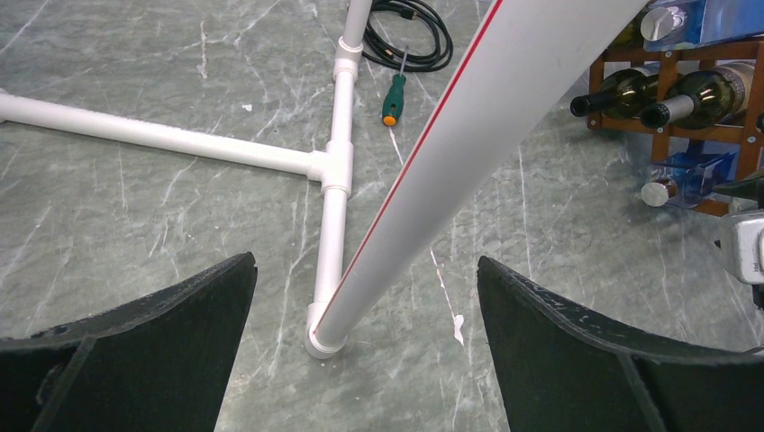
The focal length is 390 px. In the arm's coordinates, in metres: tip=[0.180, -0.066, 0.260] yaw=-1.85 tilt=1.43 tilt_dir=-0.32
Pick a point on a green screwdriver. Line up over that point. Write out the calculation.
Green screwdriver: pixel (394, 99)
Spot straight below the gripper: (295, 369)
Error right in the picture ≈ 0.088 m
Error up in the picture ≈ 0.343 m
Picture right, in the arm's axes = (cos(yaw), sin(yaw)) = (cos(-1.85), sin(-1.85)) = (-0.276, -0.961)
Picture up, in the arm's axes = (-sin(yaw), cos(yaw)) = (0.961, -0.276)
Move = error right × picture right + error up × picture up = 0.088 × (-0.276, -0.961) + 0.343 × (0.961, -0.276) = (0.305, -0.179) m
New position = tip + move = (0.180, -0.066) + (0.305, -0.179) = (0.485, -0.245) m
Distance to move = √(0.305² + (-0.179)²) = 0.354 m
Lined up before moving (within 0.02 m)? 0.354 ≥ 0.02, so no
